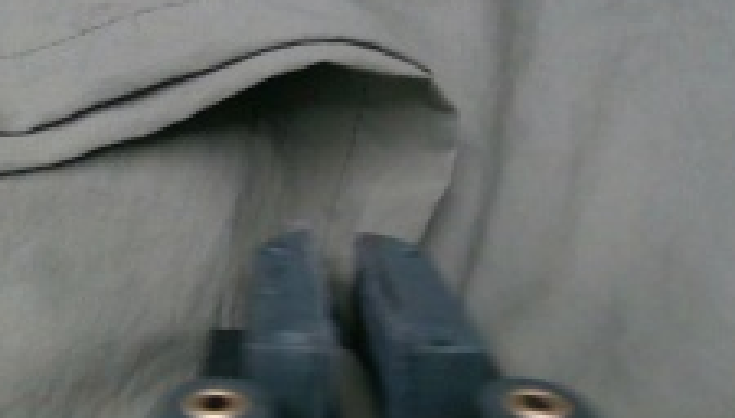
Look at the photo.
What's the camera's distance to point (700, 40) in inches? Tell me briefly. 6.0 inches, roughly.
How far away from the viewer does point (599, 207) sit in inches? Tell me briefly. Roughly 4.6 inches.
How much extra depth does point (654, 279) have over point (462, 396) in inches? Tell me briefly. by 1.2 inches
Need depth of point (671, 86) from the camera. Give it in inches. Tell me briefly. Somewhere near 5.5 inches.
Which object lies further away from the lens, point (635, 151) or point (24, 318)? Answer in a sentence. Point (635, 151) is farther.
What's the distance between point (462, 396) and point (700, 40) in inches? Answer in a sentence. It comes to 4.2 inches.
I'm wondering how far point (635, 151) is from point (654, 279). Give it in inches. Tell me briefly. Somewhere around 1.1 inches.
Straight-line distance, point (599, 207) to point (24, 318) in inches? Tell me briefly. Best guess: 3.5 inches.
